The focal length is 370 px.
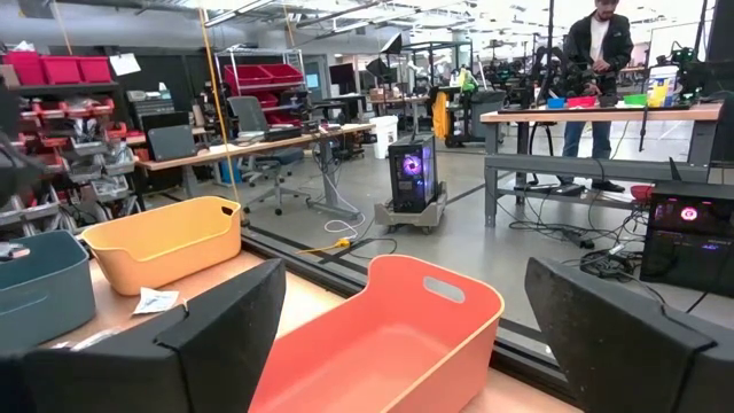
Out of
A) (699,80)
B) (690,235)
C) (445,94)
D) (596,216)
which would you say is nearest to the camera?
(690,235)

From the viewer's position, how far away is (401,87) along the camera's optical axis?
4870 mm

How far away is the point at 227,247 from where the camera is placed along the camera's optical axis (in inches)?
22.68

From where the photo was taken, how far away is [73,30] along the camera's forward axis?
3.666 metres

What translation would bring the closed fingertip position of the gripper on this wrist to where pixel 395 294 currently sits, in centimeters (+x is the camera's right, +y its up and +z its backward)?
(1.6, -6.7, -26.5)

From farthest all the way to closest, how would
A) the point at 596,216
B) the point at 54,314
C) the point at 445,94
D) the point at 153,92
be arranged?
the point at 445,94 > the point at 153,92 > the point at 596,216 > the point at 54,314

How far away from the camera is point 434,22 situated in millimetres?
4829

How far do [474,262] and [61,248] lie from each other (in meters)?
1.910

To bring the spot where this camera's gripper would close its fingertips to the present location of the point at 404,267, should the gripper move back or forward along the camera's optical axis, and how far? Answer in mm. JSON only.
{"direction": "forward", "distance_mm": 257}

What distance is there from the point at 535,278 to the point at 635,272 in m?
2.297

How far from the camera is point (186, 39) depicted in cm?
418.3

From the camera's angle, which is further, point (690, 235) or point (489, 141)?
point (489, 141)

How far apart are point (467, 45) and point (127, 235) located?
504.2 centimetres

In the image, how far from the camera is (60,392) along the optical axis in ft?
0.127

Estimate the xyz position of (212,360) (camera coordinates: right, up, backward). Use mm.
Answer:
(-29, -28, -68)

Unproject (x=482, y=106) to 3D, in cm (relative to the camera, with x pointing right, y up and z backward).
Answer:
(116.5, 104.8, -380.5)

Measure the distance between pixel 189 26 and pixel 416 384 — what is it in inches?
195.98

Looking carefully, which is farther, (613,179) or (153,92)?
(153,92)

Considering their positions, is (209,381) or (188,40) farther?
(188,40)

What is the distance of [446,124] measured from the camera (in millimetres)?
4045

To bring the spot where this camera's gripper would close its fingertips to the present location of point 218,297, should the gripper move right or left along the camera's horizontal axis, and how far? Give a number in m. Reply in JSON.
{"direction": "left", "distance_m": 0.042}

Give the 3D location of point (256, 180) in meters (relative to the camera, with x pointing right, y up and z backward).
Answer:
(-1.101, 0.273, -3.656)

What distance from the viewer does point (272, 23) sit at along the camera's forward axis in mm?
4697

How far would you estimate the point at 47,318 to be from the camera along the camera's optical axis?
42.3 centimetres

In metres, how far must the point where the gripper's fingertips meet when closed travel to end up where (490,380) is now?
0.261

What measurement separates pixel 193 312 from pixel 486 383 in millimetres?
306

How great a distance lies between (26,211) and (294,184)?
219.7 centimetres
